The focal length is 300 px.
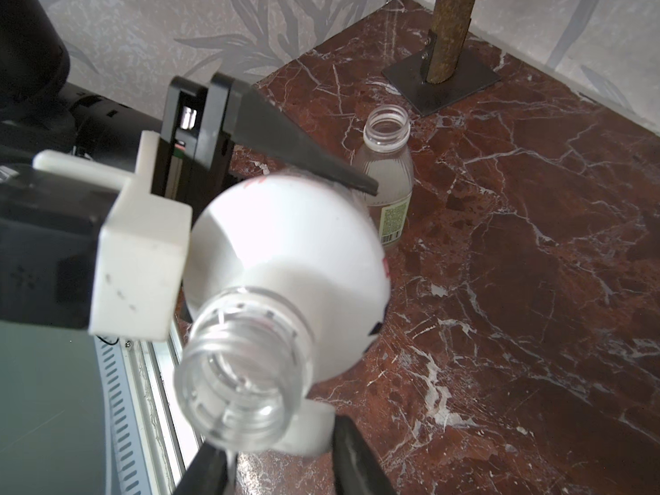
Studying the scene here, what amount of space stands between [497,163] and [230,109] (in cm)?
47.3

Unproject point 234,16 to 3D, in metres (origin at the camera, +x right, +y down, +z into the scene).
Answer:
(-0.198, -0.440, 0.599)

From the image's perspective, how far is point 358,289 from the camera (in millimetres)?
94

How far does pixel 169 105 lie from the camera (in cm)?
12.0

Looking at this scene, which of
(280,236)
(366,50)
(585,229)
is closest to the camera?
(280,236)

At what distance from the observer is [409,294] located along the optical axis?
1.363ft

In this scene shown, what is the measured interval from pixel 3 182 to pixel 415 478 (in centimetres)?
39.7

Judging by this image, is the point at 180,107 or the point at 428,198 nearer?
the point at 180,107

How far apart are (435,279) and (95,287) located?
408 mm

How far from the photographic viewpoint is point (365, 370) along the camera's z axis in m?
0.377

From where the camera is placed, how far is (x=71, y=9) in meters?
0.444

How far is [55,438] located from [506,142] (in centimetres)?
77.2

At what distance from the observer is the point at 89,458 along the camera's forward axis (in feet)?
1.122

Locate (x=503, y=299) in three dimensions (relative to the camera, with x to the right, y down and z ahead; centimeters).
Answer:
(20.7, 6.0, 40.6)

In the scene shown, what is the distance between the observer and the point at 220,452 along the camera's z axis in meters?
0.070

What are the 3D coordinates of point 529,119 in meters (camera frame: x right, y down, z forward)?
(0.300, -0.183, 0.525)

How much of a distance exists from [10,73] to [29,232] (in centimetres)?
10.1

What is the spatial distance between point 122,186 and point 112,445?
436mm

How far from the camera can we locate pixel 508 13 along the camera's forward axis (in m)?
0.604

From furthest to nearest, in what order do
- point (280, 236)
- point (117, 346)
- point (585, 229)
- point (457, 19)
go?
point (457, 19) > point (585, 229) > point (117, 346) > point (280, 236)

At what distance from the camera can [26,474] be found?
33.6cm

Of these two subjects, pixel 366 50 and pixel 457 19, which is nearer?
pixel 457 19

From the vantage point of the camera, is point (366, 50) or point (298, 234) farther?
point (366, 50)
